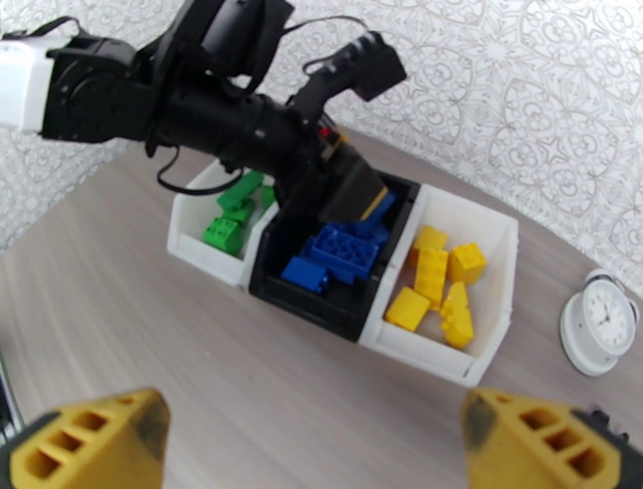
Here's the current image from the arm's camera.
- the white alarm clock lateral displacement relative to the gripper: right 29.8 cm
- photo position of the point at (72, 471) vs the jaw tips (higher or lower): lower
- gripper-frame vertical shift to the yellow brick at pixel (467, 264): down 8.5 cm
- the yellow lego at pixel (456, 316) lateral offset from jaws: right 13.3 cm
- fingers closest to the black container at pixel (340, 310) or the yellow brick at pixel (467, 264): the black container
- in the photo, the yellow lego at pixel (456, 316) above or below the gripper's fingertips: above
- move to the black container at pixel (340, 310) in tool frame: right 1.7 cm, down 10.3 cm, forward 18.5 cm
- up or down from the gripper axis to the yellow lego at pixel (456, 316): down
